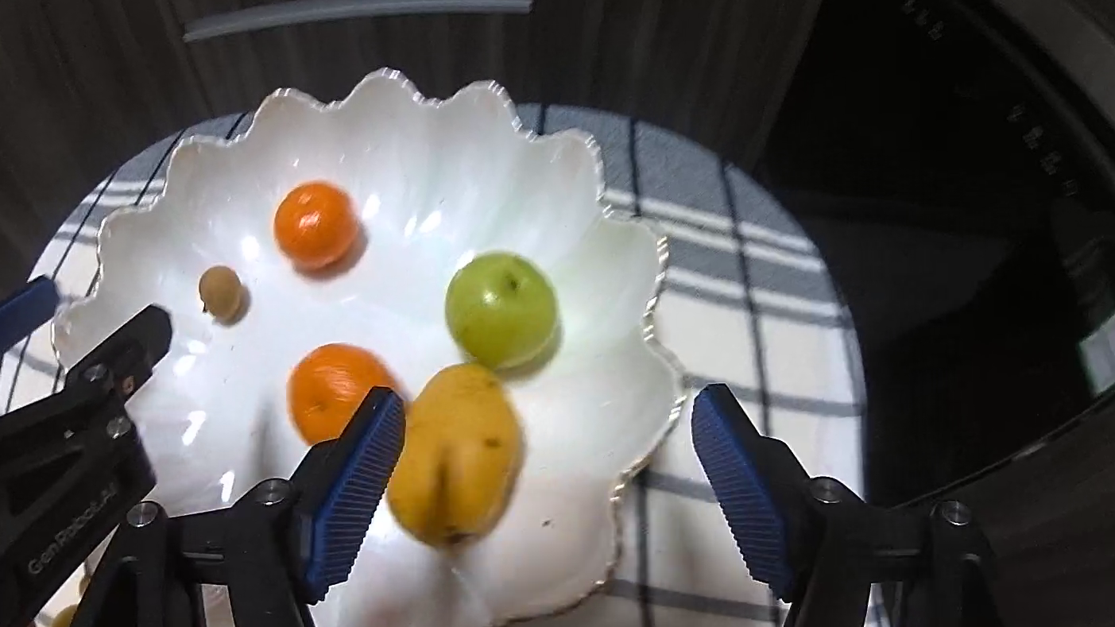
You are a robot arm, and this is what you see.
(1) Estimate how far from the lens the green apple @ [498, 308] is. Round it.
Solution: 19 centimeters
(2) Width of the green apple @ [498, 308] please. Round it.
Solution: 5 centimeters
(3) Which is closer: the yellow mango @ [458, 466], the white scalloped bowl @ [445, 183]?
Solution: the yellow mango
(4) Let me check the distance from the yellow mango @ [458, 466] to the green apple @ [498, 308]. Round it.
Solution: 6 centimeters
